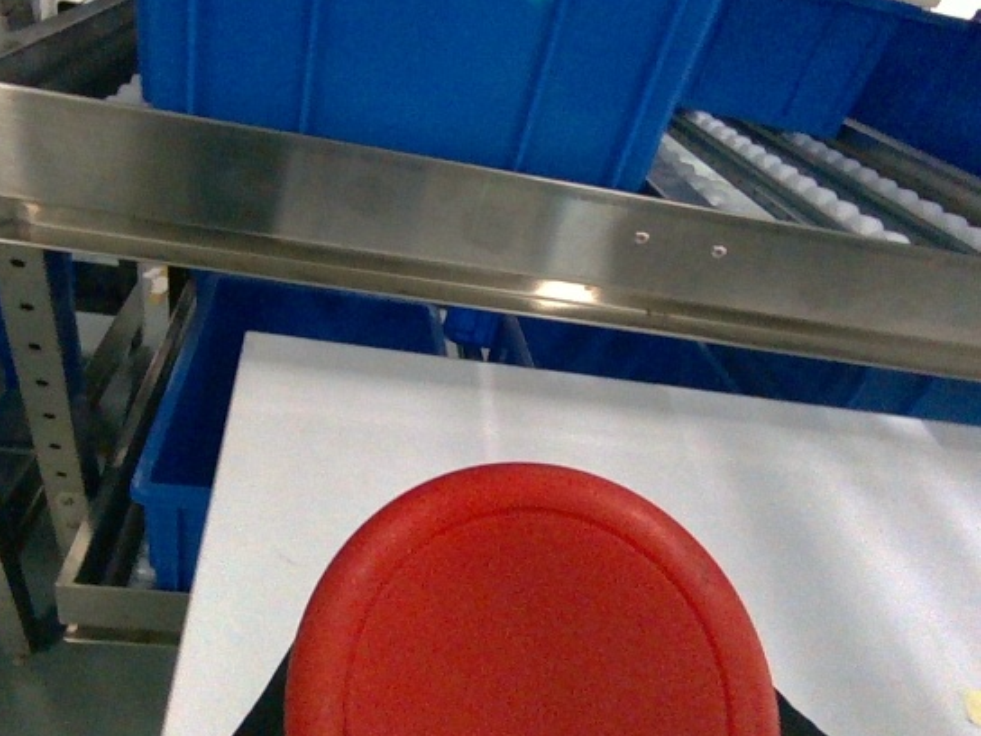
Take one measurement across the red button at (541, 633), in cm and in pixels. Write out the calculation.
Actual size: about 4.2 cm
Endpoints: (298, 633), (756, 633)
Apparent size = 756 - 298 = 458 px
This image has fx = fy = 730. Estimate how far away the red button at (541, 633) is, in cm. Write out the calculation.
Depth = focal length * actual size / apparent size = 730 * 4.2 / 458 = 6.7 cm
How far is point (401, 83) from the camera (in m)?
0.424
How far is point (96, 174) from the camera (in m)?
0.432
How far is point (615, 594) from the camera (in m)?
0.067
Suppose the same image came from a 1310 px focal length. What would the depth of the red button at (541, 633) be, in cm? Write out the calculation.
Depth = focal length * actual size / apparent size = 1310 * 4.2 / 458 = 12.0 cm
